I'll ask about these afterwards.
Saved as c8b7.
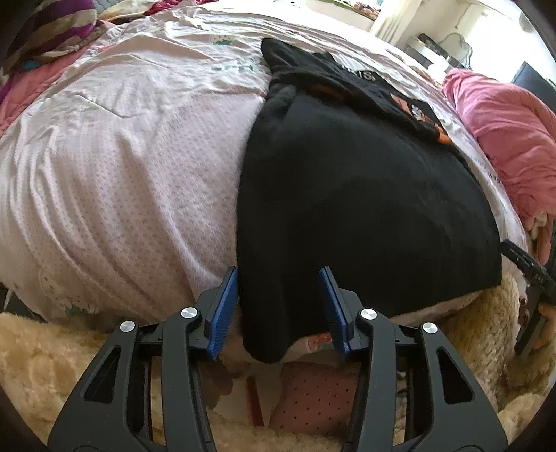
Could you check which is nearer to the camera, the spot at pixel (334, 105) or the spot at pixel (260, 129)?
the spot at pixel (260, 129)

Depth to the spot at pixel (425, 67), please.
1863 mm

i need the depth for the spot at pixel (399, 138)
231 mm

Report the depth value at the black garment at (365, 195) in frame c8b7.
157 mm

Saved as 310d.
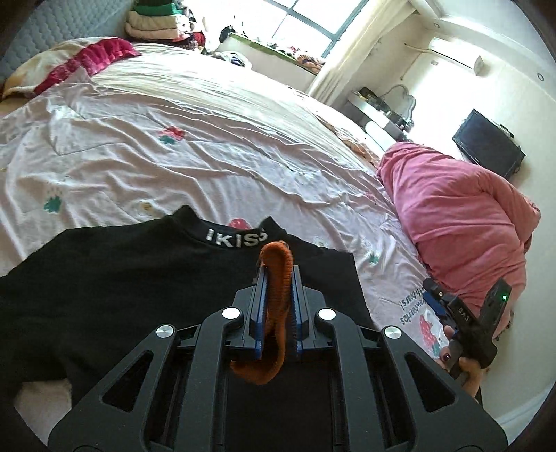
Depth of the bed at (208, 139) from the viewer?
429 mm

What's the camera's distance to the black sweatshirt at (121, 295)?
157 mm

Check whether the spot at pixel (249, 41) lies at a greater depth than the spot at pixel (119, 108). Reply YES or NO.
YES

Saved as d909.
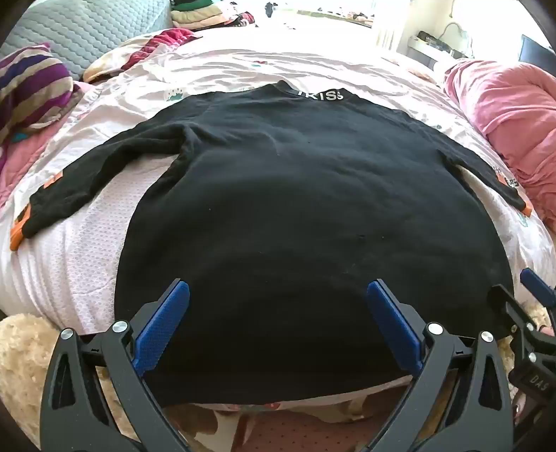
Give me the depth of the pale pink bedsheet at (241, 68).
437 mm

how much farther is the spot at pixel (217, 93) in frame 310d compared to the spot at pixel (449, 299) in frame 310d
446 mm

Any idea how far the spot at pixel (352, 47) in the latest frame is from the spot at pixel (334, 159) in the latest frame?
1191 mm

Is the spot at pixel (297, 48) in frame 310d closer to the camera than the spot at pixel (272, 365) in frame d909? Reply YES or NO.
NO

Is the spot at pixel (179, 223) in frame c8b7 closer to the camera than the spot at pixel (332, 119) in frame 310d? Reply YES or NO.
YES

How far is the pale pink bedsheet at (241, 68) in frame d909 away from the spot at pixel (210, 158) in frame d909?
399 mm

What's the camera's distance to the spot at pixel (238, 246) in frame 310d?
287 mm

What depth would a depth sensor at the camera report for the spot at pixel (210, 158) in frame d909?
207 mm

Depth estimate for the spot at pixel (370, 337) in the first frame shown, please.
64 mm

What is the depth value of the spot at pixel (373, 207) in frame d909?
193 mm

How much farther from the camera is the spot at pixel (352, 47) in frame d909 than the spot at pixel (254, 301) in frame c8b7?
763 mm

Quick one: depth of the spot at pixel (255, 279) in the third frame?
146 mm

